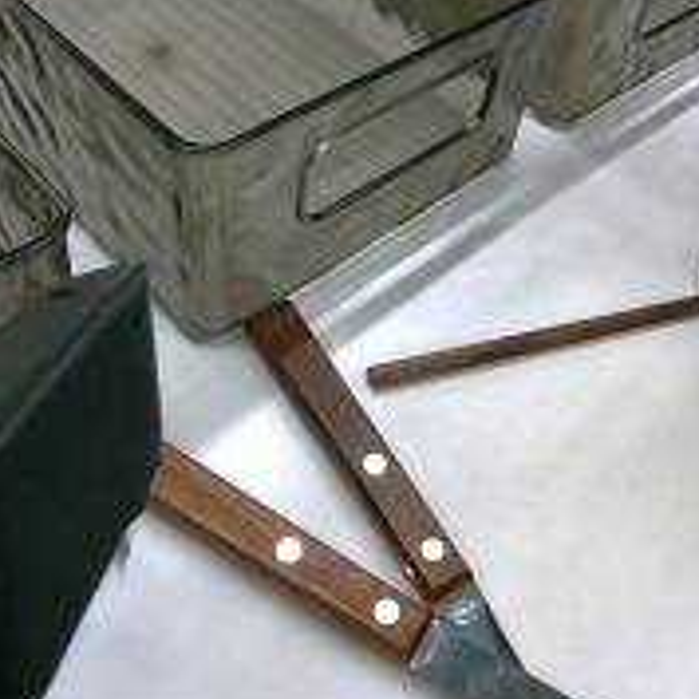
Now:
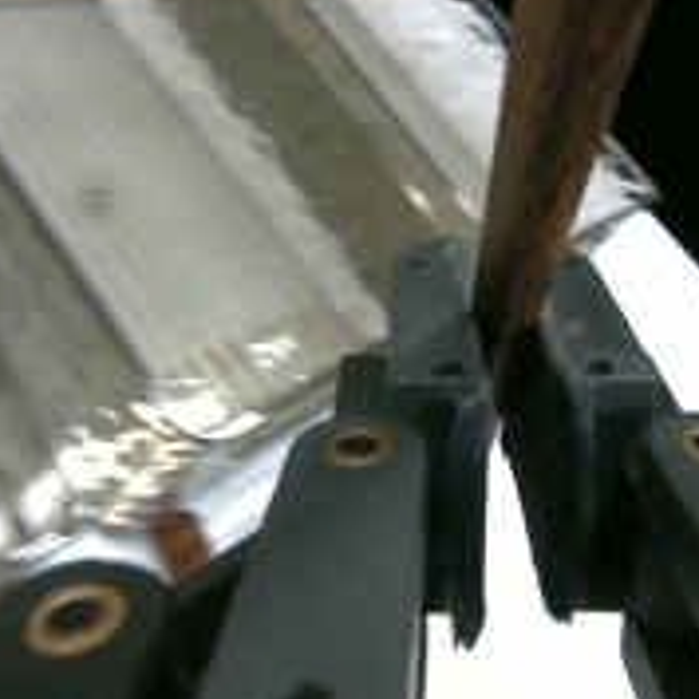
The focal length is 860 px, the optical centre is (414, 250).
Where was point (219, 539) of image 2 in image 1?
[329, 329]
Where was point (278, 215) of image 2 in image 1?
[359, 28]
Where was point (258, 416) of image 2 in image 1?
[280, 131]
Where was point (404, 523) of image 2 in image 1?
on the gripper
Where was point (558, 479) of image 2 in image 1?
on the gripper
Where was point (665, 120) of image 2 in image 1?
out of view
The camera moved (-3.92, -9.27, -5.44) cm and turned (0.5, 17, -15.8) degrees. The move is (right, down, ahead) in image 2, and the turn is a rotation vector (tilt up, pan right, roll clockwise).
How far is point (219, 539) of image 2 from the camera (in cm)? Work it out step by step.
Same point in image 1: (329, 329)
Lens distortion: small
Corrected for the turn = (329, 329) rotated by (-0.5, -17, 15.8) degrees = (37, 278)
Disparity in y = 278 − 539 = -261 px
Pixels from centre = 278 − 250 = 28 px
Depth = (focal length × move down − pixels from centre × move ahead) / disparity = (860 × (-9.27) − 28 × (-5.44)) / (-261) = (-7972.2 − (-152.32)) / (-261) = -7819.88 / (-261) = 30.0 cm
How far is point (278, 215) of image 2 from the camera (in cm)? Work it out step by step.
Same point in image 1: (359, 28)
Lens distortion: small
Corrected for the turn = (359, 28) rotated by (-0.5, -17, 15.8) degrees = (161, -19)
Disparity in y = -19 − 215 = -234 px
Pixels from centre = -19 − 250 = -269 px
Depth = (focal length × move down − pixels from centre × move ahead) / disparity = (860 × (-9.27) − (-269) × (-5.44)) / (-234) = (-7972.2 − 1463.36) / (-234) = -9435.56 / (-234) = 40.3 cm
